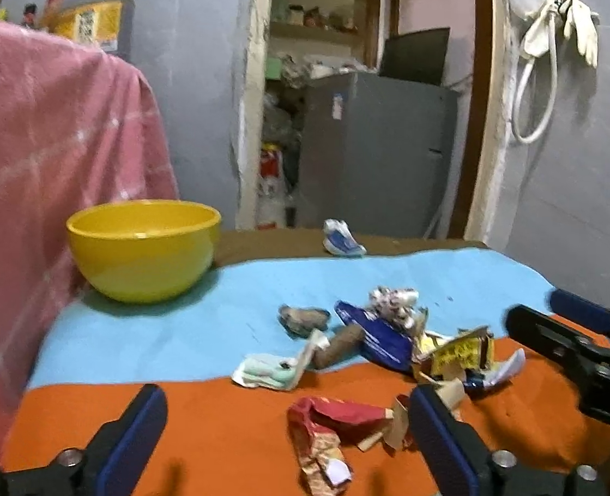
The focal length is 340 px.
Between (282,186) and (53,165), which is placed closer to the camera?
(53,165)

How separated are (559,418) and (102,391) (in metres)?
0.30

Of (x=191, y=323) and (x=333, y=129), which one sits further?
(x=333, y=129)

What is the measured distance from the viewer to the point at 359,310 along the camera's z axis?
244mm

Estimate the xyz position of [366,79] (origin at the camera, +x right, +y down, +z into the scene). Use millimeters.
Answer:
(216, -591, 1053)

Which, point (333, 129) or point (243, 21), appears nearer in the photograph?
point (243, 21)

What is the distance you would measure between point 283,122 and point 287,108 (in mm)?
77

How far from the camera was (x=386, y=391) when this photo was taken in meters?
0.18

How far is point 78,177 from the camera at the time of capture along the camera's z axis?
0.909ft

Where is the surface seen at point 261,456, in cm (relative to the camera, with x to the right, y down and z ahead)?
(-2.0, 9.9, 13.7)

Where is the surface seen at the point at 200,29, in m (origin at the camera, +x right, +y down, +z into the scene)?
(-0.209, -0.479, 0.583)

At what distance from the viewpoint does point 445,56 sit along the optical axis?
1.10 meters

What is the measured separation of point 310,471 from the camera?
0.392 feet

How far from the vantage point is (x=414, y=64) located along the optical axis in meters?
1.28

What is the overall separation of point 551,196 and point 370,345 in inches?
35.95

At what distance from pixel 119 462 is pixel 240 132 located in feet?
2.35

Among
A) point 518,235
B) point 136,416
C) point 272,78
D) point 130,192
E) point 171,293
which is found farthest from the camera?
point 272,78

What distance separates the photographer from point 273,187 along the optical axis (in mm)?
1673

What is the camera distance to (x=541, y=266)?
0.82m

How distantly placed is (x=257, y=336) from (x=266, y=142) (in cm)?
159.3

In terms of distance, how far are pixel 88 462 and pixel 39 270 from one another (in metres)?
0.23

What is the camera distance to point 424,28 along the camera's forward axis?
134.8 cm

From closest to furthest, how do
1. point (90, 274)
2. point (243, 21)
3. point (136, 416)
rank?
point (136, 416) < point (90, 274) < point (243, 21)
